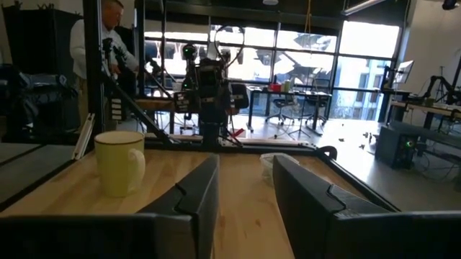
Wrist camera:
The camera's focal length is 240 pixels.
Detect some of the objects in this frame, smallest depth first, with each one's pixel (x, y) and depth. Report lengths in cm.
- yellow mug: [121, 162], 44.5 cm
- black computer tower: [395, 148], 309.4 cm
- computer monitor: [403, 72], 363.2 cm
- office chair: [288, 100], 422.9 cm
- office chair: [311, 101], 436.3 cm

